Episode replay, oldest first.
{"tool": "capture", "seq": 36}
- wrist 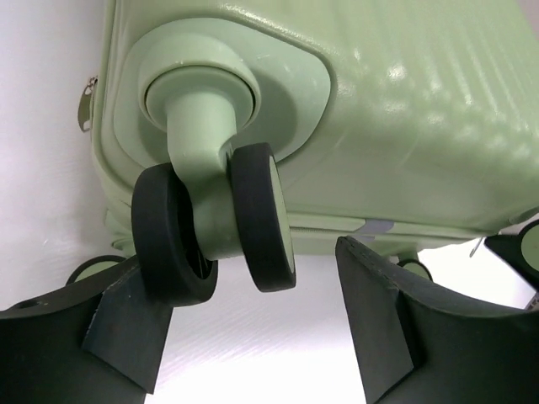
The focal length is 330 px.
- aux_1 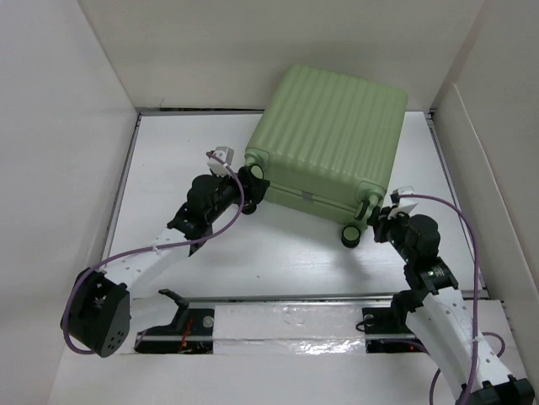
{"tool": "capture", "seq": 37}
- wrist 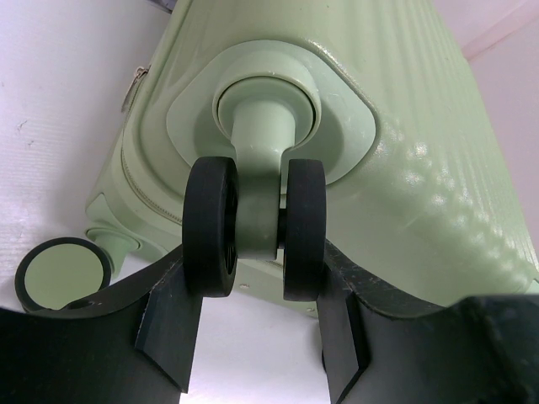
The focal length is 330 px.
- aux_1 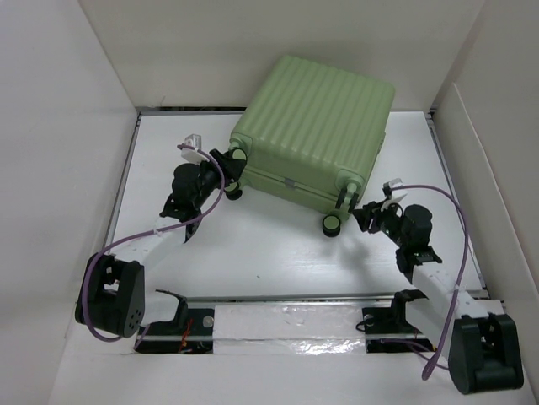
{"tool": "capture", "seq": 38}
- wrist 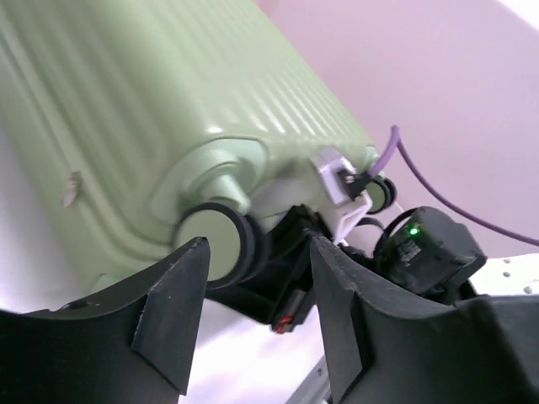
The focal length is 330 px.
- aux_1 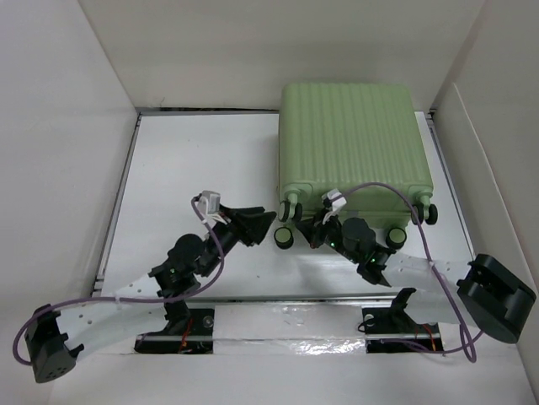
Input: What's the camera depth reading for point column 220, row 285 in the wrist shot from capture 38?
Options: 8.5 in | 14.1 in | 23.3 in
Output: 8.5 in
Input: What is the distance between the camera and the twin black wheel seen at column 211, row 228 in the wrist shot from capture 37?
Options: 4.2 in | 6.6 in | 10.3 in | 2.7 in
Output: 4.2 in
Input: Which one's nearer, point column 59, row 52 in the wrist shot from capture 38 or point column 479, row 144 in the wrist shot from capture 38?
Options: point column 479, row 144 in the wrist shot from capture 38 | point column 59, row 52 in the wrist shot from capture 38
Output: point column 59, row 52 in the wrist shot from capture 38
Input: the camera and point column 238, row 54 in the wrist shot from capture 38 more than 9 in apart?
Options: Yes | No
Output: Yes
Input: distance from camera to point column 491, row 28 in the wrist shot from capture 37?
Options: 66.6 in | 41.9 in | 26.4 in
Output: 26.4 in
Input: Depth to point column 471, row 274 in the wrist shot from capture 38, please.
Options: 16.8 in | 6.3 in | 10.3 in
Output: 10.3 in
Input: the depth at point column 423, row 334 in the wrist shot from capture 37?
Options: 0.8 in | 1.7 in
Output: 1.7 in
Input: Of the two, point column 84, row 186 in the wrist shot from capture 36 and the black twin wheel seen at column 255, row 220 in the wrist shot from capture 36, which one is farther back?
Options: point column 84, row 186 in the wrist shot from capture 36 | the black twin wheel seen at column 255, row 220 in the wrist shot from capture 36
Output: point column 84, row 186 in the wrist shot from capture 36
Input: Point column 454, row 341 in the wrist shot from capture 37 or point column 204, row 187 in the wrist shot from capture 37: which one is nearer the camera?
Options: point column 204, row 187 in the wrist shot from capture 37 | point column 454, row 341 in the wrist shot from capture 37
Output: point column 454, row 341 in the wrist shot from capture 37
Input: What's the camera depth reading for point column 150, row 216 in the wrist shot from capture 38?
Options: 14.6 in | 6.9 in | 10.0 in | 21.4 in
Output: 10.0 in
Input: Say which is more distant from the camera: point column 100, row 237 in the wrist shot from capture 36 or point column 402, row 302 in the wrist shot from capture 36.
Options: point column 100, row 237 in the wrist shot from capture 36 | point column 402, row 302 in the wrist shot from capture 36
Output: point column 100, row 237 in the wrist shot from capture 36
